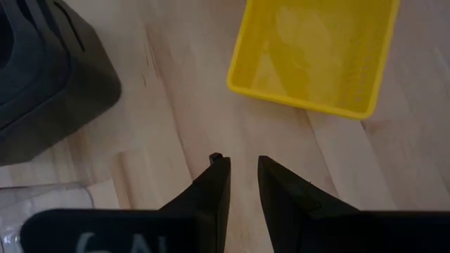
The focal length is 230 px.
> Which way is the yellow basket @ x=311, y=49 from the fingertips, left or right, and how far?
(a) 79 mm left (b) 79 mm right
(b) 79 mm right
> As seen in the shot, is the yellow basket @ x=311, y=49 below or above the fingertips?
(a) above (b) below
(a) above
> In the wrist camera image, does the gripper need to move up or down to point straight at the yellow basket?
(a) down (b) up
(b) up
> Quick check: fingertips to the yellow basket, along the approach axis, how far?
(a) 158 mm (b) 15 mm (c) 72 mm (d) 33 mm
(a) 158 mm
